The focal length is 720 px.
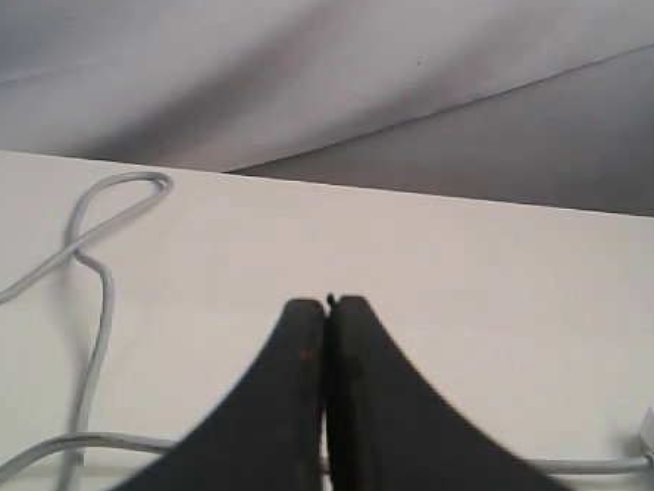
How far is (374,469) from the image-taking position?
0.07m

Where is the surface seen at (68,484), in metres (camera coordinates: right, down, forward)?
(-0.129, 0.118, 0.374)

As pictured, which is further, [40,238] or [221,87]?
[221,87]

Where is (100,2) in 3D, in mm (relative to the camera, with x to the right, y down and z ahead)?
(-272, -292, 851)

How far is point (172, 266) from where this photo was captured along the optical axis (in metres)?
0.57

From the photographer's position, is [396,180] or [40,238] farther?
[396,180]

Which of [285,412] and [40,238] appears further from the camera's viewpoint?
[40,238]

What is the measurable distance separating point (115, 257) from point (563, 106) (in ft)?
2.21

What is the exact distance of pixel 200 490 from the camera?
0.212 ft

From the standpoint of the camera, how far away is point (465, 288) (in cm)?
58.7

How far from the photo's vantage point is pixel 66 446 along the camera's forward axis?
0.39 m

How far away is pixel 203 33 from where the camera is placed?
0.88 meters

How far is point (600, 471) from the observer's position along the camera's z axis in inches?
16.52

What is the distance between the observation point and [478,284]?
59.6 centimetres

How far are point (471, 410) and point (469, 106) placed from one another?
23.77 inches

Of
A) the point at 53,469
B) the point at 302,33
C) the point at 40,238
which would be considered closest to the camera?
the point at 53,469

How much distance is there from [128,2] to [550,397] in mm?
663

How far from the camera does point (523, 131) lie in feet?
3.29

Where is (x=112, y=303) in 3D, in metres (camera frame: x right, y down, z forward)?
(-0.148, 0.040, 0.506)

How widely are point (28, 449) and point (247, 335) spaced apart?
15.6 cm

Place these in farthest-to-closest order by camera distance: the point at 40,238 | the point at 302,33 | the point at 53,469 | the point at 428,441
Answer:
1. the point at 302,33
2. the point at 40,238
3. the point at 53,469
4. the point at 428,441

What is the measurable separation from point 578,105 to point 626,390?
58.6 cm

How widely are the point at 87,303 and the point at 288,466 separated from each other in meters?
0.47
